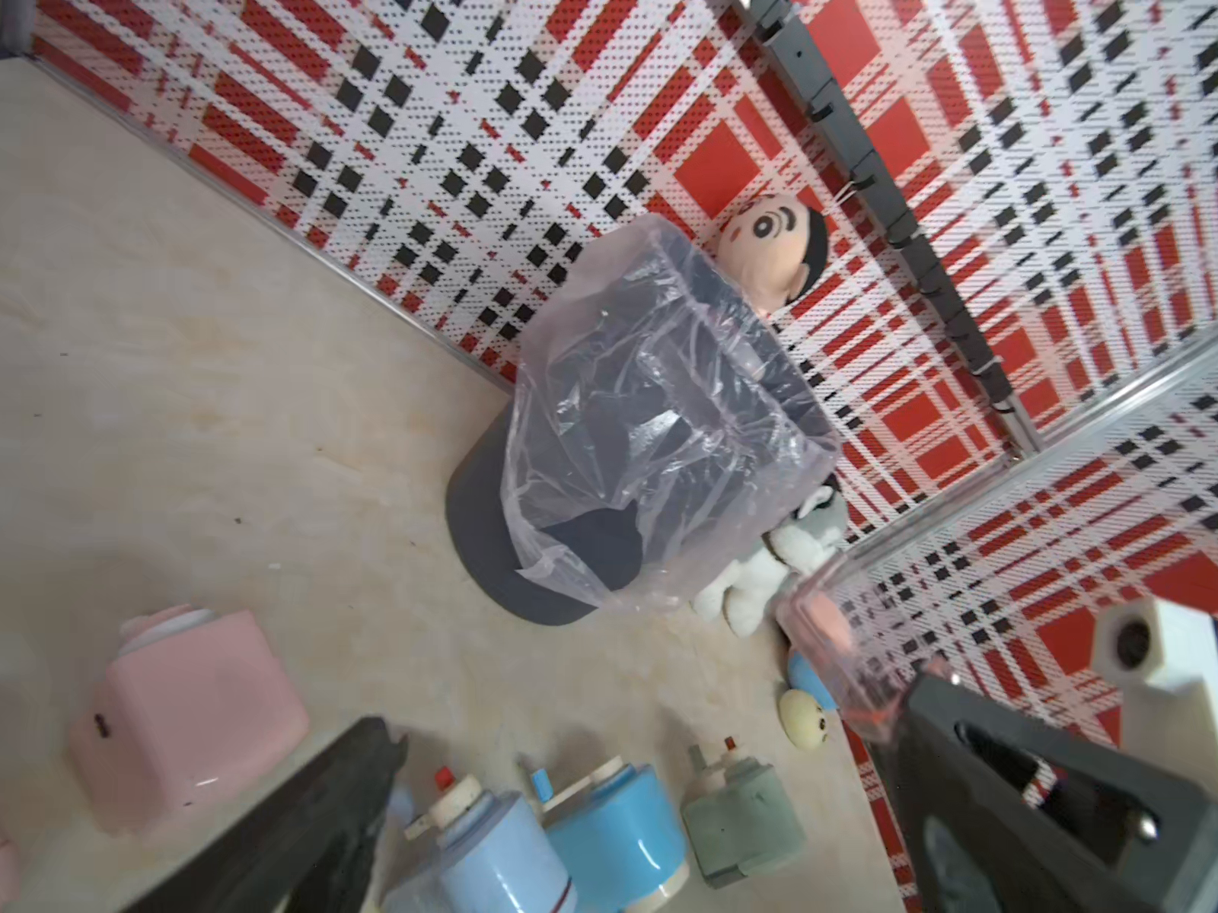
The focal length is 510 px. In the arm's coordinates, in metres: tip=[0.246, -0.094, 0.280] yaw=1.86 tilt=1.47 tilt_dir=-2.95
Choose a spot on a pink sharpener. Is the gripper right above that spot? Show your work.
Pink sharpener: pixel (190, 713)
Going straight down, the gripper lands: below the picture
Gap right in the picture ≈ -0.056 m
Gap up in the picture ≈ 0.063 m
Picture right, in the arm's axes = (cos(yaw), sin(yaw)) = (cos(1.86), sin(1.86)) = (-0.285, 0.958)
Picture up, in the arm's axes = (-sin(yaw), cos(yaw)) = (-0.958, -0.285)
Move = gap right × picture right + gap up × picture up = -0.056 × (-0.285, 0.958) + 0.063 × (-0.958, -0.285) = (-0.044, -0.072) m
Target = tip + move = (0.246, -0.094) + (-0.044, -0.072) = (0.202, -0.166) m
Distance to move = √((-0.044)² + (-0.072)²) = 0.084 m
Lined up (within 0.02 m)? 0.084 ≥ 0.02, so no
